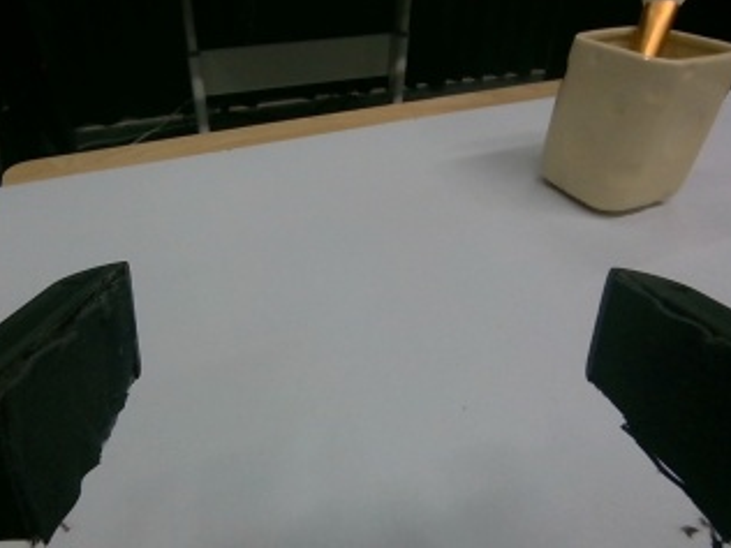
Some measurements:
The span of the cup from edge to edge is 4.0 inches.
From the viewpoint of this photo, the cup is 12.6 inches away.
